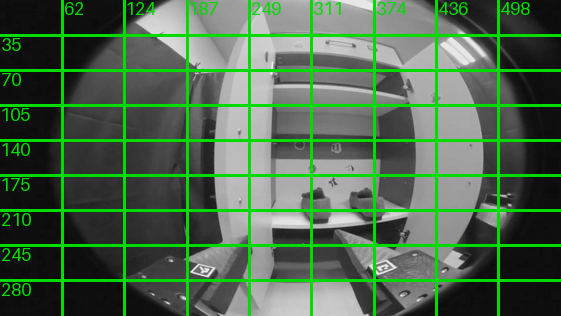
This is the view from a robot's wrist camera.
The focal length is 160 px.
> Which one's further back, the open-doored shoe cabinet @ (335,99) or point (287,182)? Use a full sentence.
Of the open-doored shoe cabinet @ (335,99) and point (287,182), the one with the larger depth is point (287,182).
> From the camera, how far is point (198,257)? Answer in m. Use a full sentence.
From the viewpoint of this photo, point (198,257) is 0.085 meters away.
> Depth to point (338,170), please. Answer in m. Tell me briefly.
The image puts point (338,170) at a depth of 0.694 meters.
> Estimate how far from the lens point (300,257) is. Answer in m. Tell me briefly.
The z-distance from the camera to point (300,257) is 0.450 meters.
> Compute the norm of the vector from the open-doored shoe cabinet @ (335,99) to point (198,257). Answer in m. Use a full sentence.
The 3D distance between the open-doored shoe cabinet @ (335,99) and point (198,257) comes to 0.605 meters.
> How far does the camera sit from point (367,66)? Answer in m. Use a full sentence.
Relative to the camera, point (367,66) sits at a depth of 0.454 meters.
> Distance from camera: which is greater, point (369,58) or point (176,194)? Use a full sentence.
Looking at point (369,58) and point (176,194), the one further back is point (176,194).
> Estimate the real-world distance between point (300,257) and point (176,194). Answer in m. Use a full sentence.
The vector from point (300,257) to point (176,194) has a length of 0.876 meters.
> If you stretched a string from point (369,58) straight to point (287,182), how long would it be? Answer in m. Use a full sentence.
The segment joining point (369,58) and point (287,182) has a length of 0.705 meters.
